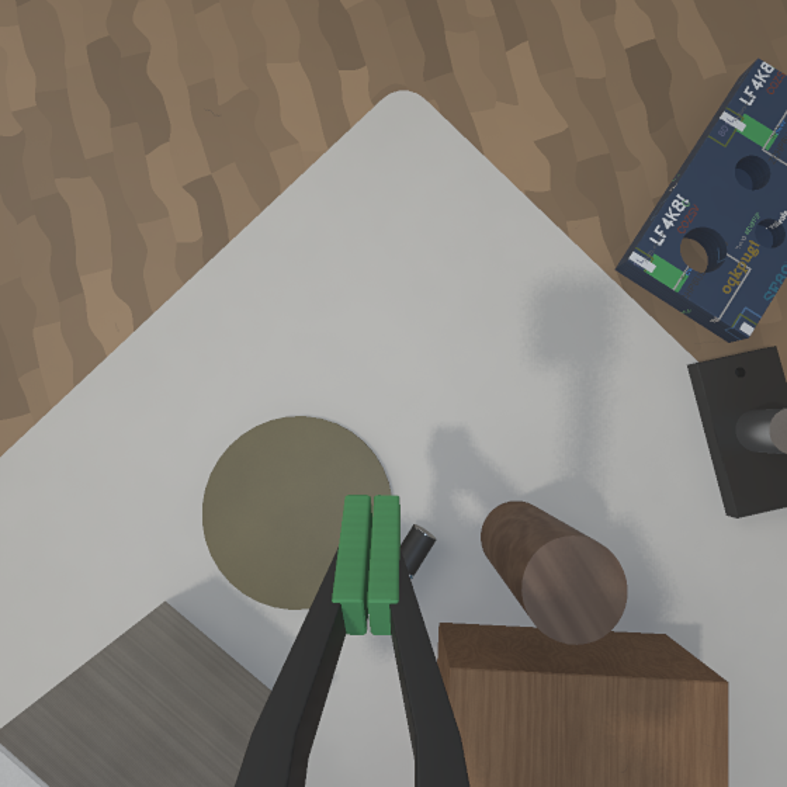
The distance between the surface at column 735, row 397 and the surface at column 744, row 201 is 10.6 cm.
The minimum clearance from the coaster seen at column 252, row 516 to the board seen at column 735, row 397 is 17.6 cm.
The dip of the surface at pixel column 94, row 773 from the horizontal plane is 90°.
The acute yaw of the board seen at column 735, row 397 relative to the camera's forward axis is 15°.
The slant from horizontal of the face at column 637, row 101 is 0°.
